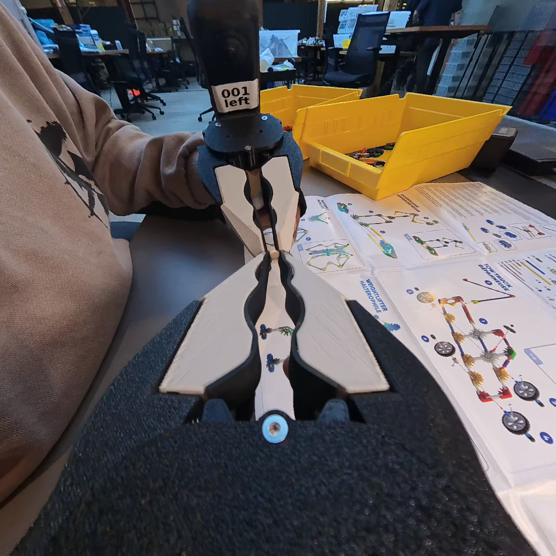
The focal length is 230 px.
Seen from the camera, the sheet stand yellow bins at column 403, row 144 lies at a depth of 31.7 centimetres.
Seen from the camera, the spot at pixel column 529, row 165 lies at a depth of 44.0 centimetres.
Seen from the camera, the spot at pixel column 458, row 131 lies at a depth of 36.3 centimetres.
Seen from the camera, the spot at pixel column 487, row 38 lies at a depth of 348.7 centimetres.
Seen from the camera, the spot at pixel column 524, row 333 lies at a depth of 20.8 centimetres.
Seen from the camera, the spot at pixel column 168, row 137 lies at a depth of 30.3 centimetres.
